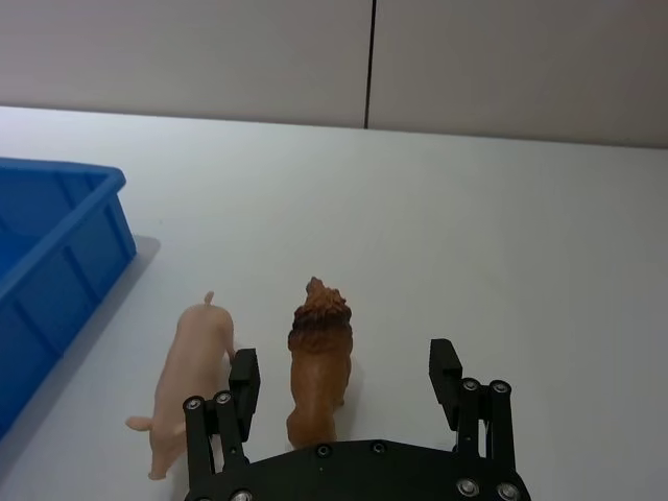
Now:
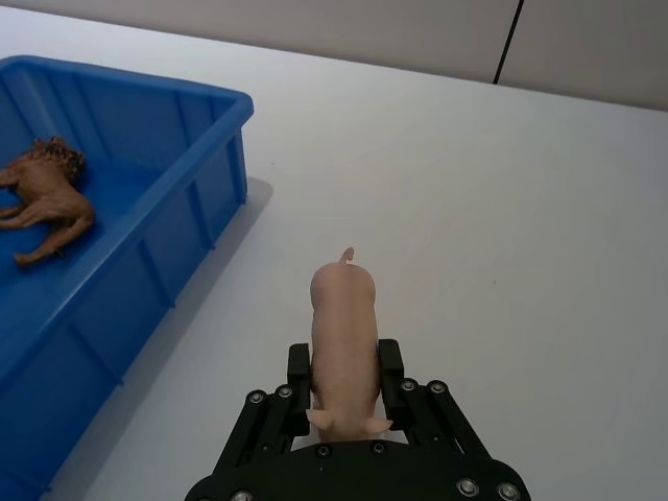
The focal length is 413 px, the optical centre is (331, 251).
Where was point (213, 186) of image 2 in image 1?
[93, 248]
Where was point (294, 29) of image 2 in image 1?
[185, 97]
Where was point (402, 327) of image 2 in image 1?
[264, 345]
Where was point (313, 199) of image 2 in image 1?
[196, 248]
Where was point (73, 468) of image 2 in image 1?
out of view
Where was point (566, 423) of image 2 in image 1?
[391, 402]
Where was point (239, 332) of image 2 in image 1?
[122, 370]
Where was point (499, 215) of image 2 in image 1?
[355, 241]
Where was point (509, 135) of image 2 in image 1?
[371, 171]
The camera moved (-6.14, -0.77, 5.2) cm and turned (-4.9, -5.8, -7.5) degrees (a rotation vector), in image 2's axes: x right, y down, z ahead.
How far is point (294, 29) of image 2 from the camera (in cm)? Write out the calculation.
Match in image 1: (185, 97)
Lens distortion: small
With the camera's turn undone = (185, 97) rotated by (4.9, 5.8, 7.5) degrees = (249, 45)
Parallax in x = 249 - 294 = -45 px
Pixels from centre = 249 - 331 = -82 px
Depth = (focal length * move right - pixels from centre * move ahead) / parallax = (413 * (-6.14) - (-82) * 5.2) / (-45) = (-2535.82 - (-426.4)) / (-45) = -2109.42 / (-45) = 46.9 cm
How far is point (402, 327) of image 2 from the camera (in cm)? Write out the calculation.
Match in image 1: (264, 345)
Lens distortion: small
With the camera's turn undone = (264, 345) rotated by (4.9, 5.8, 7.5) degrees = (298, 301)
Parallax in x = 298 - 402 = -104 px
Pixels from centre = 298 - 331 = -33 px
Depth = (focal length * move right - pixels from centre * move ahead) / parallax = (413 * (-6.14) - (-33) * 5.2) / (-104) = (-2535.82 - (-171.6)) / (-104) = -2364.22 / (-104) = 22.7 cm
